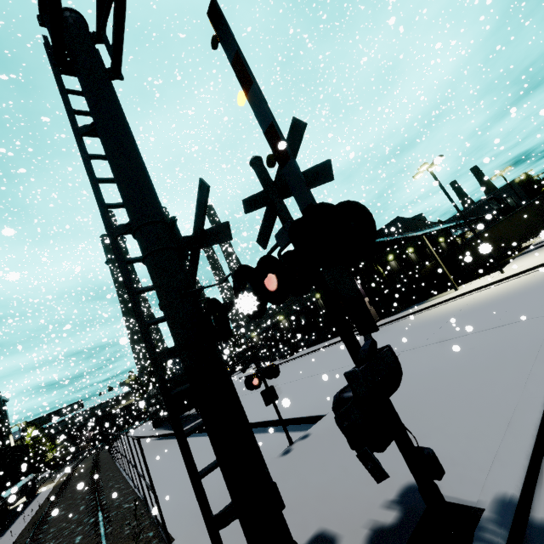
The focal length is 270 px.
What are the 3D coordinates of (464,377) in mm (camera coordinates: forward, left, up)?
(6316, -4471, -2457)

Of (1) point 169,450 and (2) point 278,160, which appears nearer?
(2) point 278,160

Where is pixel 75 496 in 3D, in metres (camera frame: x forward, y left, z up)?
(14.18, 10.26, -11.72)

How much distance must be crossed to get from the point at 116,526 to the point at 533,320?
13012 millimetres

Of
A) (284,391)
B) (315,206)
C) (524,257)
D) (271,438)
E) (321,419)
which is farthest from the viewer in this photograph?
(524,257)

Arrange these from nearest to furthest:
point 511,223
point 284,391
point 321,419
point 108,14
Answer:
point 108,14 < point 321,419 < point 284,391 < point 511,223

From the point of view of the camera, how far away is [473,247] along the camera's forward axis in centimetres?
2759

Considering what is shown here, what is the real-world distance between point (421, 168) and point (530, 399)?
68.8ft

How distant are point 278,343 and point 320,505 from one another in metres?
39.2

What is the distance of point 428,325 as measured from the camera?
51.2ft

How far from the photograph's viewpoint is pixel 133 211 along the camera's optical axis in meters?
3.57

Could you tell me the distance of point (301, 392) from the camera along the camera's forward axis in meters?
12.9

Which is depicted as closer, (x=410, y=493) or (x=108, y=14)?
(x=410, y=493)

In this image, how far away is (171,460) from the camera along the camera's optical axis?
13.0 meters

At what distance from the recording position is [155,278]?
336cm

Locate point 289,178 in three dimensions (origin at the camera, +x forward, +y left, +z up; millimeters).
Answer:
(3621, -232, 1239)

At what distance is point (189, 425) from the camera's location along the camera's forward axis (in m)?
19.8

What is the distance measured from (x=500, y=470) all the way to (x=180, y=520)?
684 centimetres

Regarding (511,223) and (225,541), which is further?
(511,223)

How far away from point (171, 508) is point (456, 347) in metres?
8.31

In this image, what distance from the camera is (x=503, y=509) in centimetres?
284

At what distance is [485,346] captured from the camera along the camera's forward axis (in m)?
7.59

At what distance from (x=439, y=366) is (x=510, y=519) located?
5.56 meters
